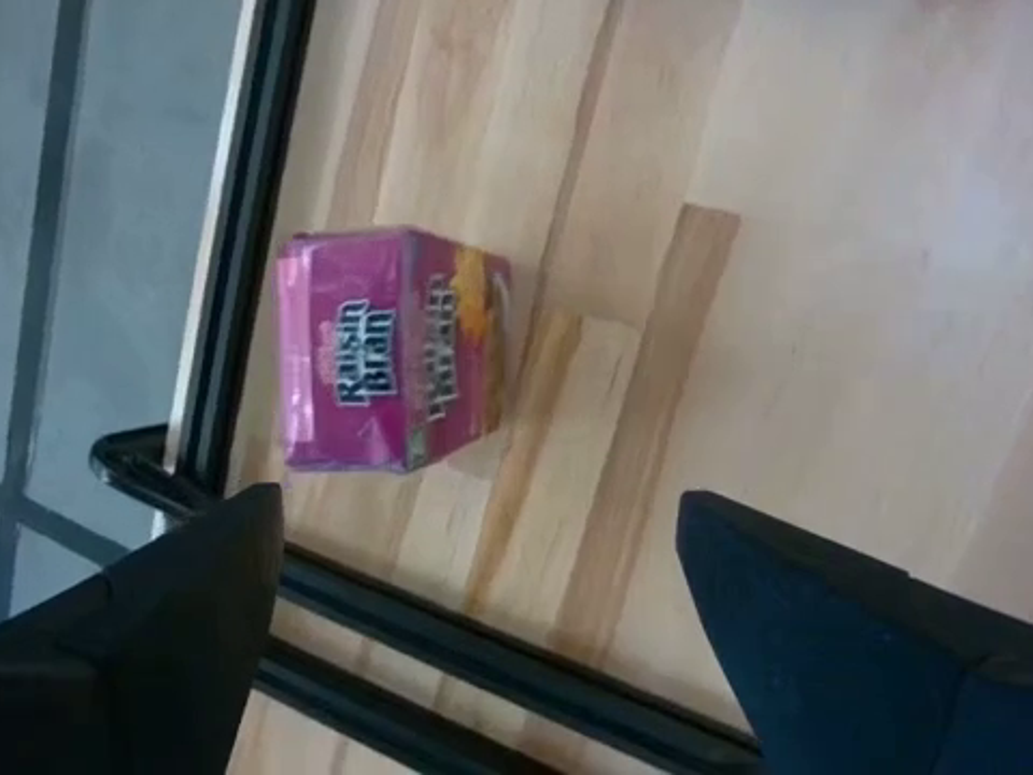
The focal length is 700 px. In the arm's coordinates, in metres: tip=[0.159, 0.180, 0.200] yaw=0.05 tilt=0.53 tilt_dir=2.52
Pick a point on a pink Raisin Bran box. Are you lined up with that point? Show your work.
Pink Raisin Bran box: pixel (392, 293)
Going straight down, the gripper lands at: (647, 427)
Offset right in the picture ≈ -0.052 m
Offset up in the picture ≈ 0.045 m
Picture right, in the arm's axes = (cos(yaw), sin(yaw)) = (cos(0.05), sin(0.05)) = (0.999, 0.050)
Picture up, in the arm's axes = (-sin(yaw), cos(yaw)) = (-0.050, 0.999)
Move = offset right * picture right + offset up * picture up = -0.052 * (0.999, 0.050) + 0.045 * (-0.050, 0.999) = (-0.054, 0.042) m
Target = tip + move = (0.159, 0.180) + (-0.054, 0.042) = (0.105, 0.222) m
Length of the move = sqrt((-0.054)^2 + 0.042^2) = 0.068 m
Lined up (within 0.02 m)? 0.068 >= 0.02, so no
